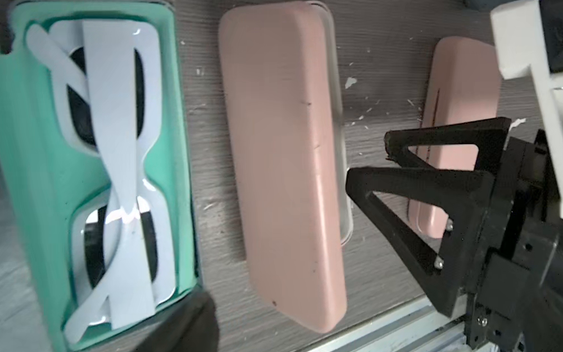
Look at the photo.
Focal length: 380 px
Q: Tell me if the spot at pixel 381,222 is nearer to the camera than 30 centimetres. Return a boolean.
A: true
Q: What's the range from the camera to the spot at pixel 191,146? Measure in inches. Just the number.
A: 9.4
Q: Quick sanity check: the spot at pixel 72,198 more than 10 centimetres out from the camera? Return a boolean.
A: true
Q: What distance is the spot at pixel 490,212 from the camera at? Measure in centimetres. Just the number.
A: 14.4
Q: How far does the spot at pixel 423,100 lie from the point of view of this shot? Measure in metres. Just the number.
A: 0.310
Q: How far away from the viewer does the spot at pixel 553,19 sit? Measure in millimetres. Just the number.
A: 126
